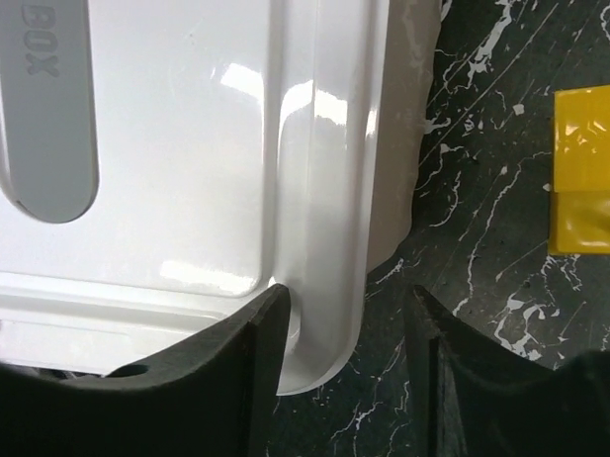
- Which way should I jog the tool to line it up with the white lid, left or right?
- left
- What's the depth to the white lid? No need to be exact. Don't use digits.
- fourteen centimetres
